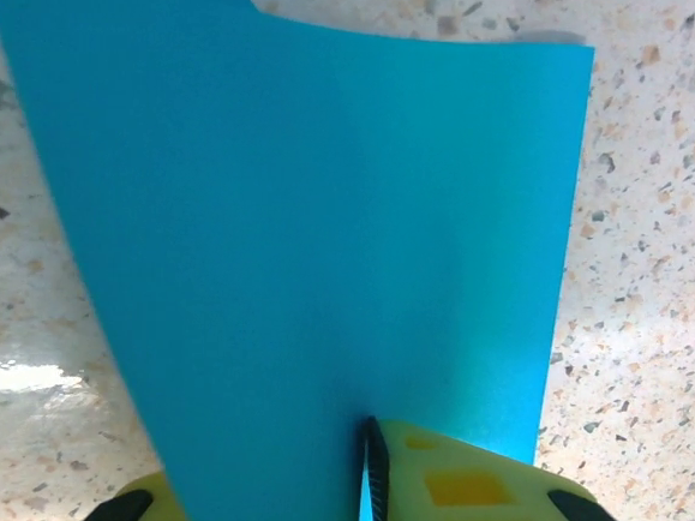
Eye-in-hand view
Q1. Which has the larger depth value, point (504,449) or point (151,273)?
A1. Point (504,449)

Q2. the camera and the folded paper located at (315,215) more than 3.6 centimetres apart? (yes/no)
A2. Yes

Q3. What's the range from the camera to point (250,208)? I need it in cm. A rough figure will do. Don't use digits.
A3. Seven centimetres

Q4. camera to point (259,168) distance pls
I need it in cm. A rough figure will do. Don't use digits.
A4. Seven centimetres

Q5. Between point (451,189) and point (57,111), which is at greater depth?
A5. Point (451,189)

Q6. If I'm looking through this camera, how far away is point (496,199)? I need it in cm. A rough figure will do. Don't use digits.
A6. Eight centimetres

